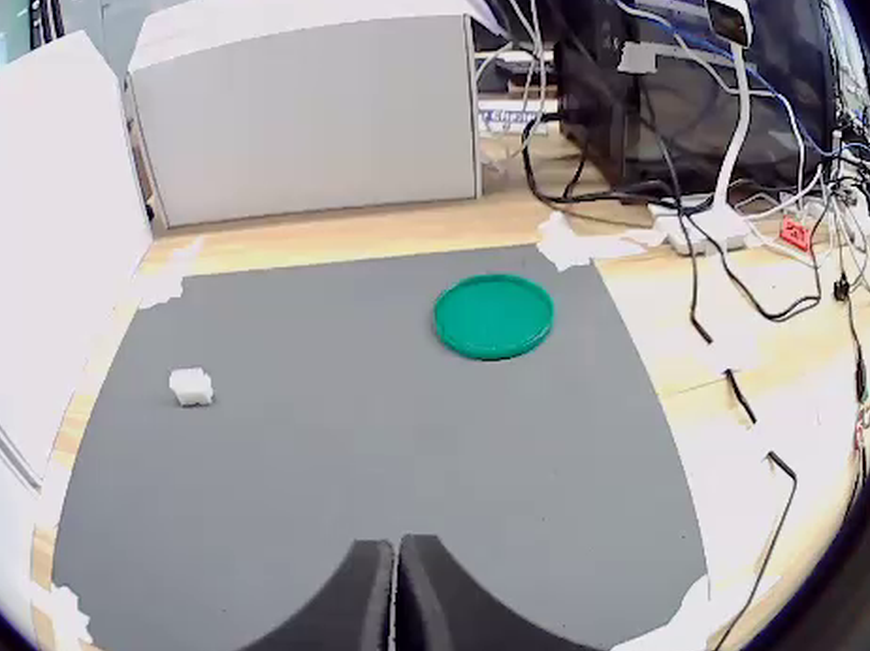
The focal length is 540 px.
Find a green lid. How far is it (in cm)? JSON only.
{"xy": [490, 318], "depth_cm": 36.6}
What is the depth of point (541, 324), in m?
0.35
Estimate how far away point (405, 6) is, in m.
0.43
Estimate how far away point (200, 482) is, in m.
0.27
